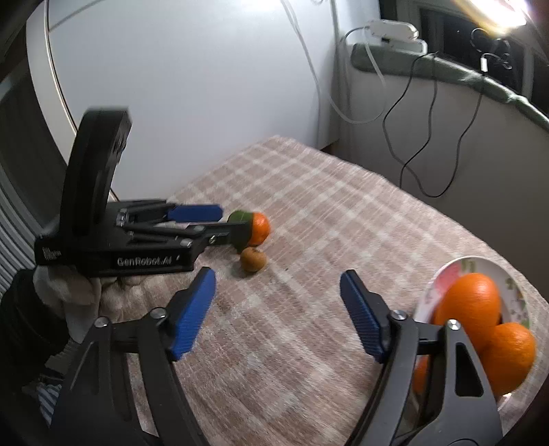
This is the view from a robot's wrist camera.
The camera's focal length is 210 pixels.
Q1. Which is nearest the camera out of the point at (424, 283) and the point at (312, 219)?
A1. The point at (424, 283) is closer.

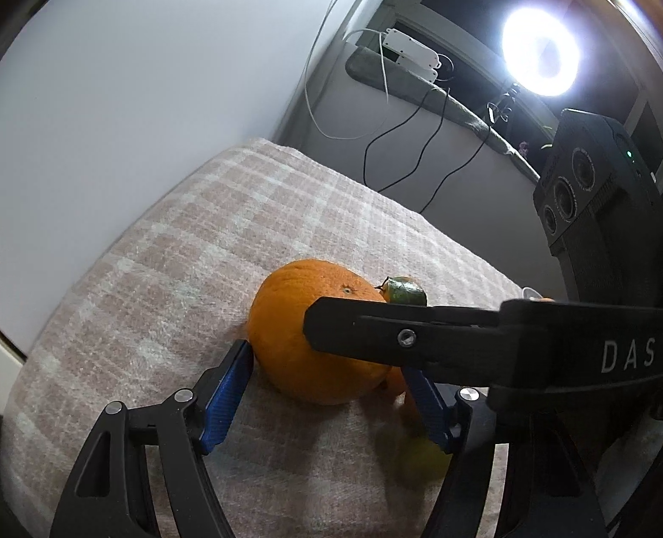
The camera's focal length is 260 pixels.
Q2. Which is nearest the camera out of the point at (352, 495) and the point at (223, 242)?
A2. The point at (352, 495) is closer.

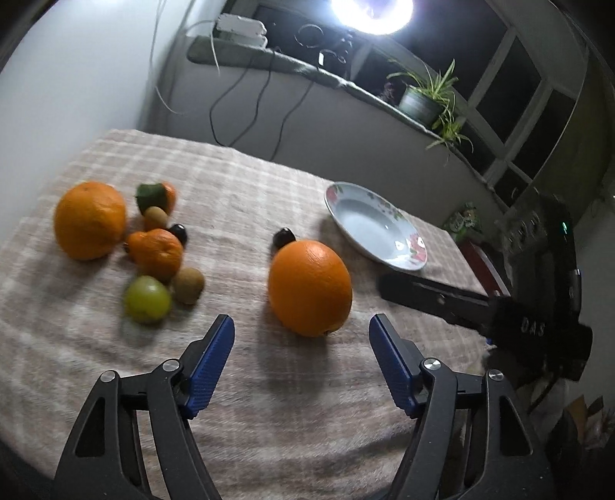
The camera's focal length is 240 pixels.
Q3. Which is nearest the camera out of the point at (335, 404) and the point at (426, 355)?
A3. The point at (335, 404) is closer.

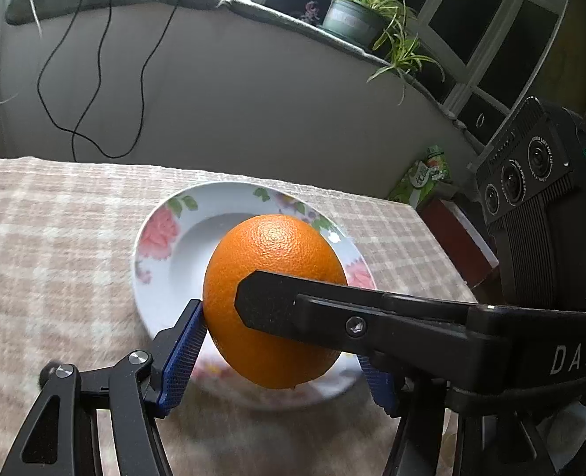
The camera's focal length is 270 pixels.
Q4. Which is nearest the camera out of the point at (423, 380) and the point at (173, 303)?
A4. The point at (423, 380) is closer.

